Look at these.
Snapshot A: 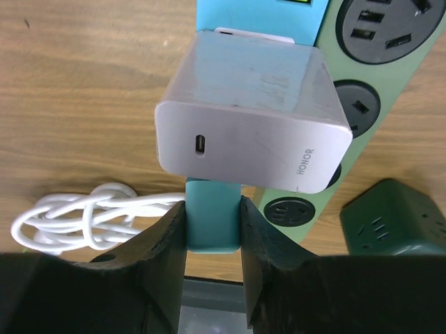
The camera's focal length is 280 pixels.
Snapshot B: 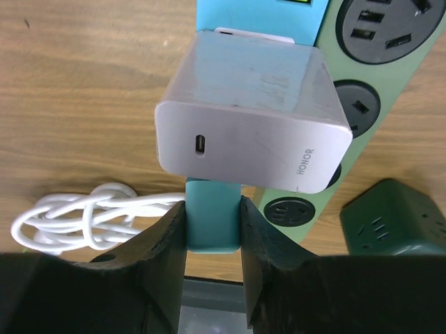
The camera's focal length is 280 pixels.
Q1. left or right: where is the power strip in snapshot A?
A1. right

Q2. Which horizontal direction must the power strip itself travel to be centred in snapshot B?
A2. left

